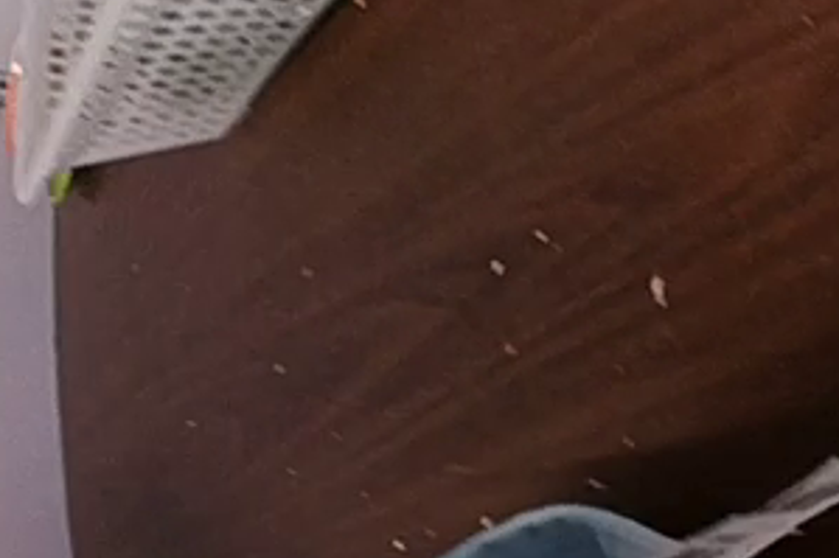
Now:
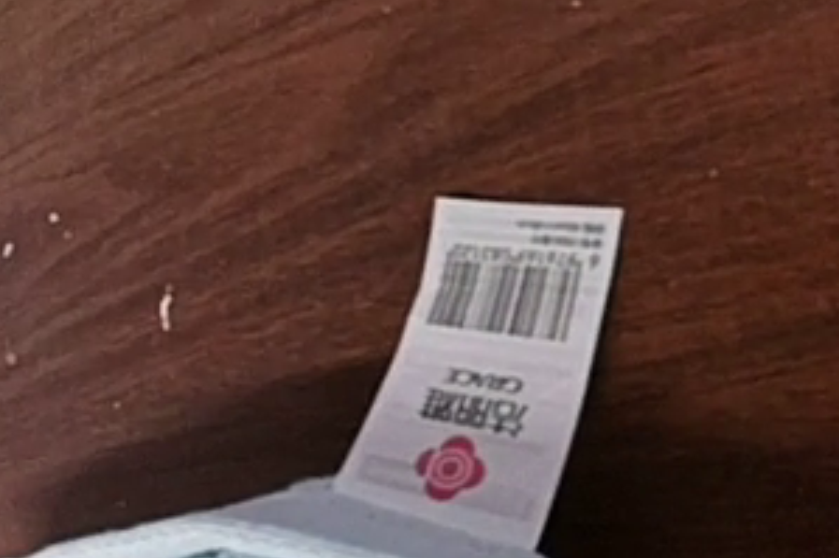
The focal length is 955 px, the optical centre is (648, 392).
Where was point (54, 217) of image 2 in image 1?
[540, 234]
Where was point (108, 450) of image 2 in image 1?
[611, 404]
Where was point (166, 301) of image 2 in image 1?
[657, 282]
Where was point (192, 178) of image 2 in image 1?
[669, 189]
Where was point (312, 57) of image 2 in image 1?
[756, 90]
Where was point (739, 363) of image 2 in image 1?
out of view
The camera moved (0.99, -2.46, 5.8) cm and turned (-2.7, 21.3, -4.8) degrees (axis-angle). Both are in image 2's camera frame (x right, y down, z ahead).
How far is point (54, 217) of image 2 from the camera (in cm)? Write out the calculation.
Same point in image 1: (540, 234)
Lens distortion: too large to triangulate
Depth by eye ≈ 17.9 cm
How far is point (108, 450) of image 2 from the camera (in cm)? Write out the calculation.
Same point in image 1: (611, 404)
Lens distortion: too large to triangulate
Depth by eye ≈ 17.0 cm
